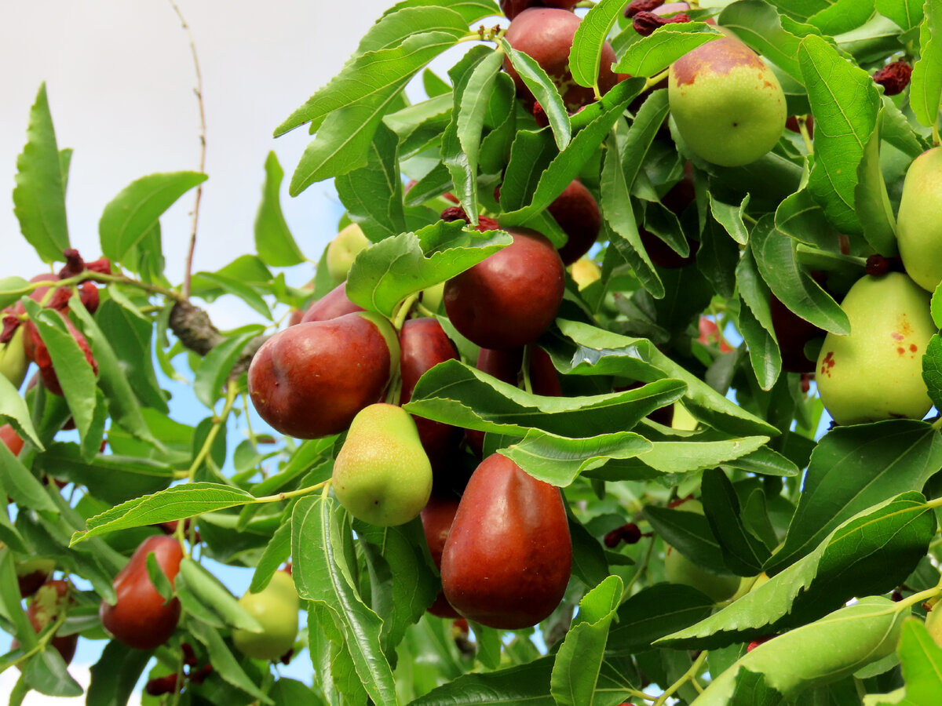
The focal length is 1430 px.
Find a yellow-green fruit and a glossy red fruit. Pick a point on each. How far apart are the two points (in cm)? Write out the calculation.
Yellow-green fruit: at (726, 103), depth: about 36.2 cm
Glossy red fruit: at (505, 547), depth: about 33.1 cm
Gap in the image plane: about 12.3 cm
Depth gap = 36.2 - 33.1 = 3.1 cm
Distance = sqrt(gap in the image plane^2 + depth gap^2) = sqrt(12.3^2 + 3.1^2) = 12.7 cm
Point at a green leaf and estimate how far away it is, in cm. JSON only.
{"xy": [531, 410], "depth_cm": 34.3}
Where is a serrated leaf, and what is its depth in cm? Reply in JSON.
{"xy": [837, 127], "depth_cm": 34.1}
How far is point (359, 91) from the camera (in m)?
0.388
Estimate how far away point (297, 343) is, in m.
0.351
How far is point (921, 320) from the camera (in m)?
0.344
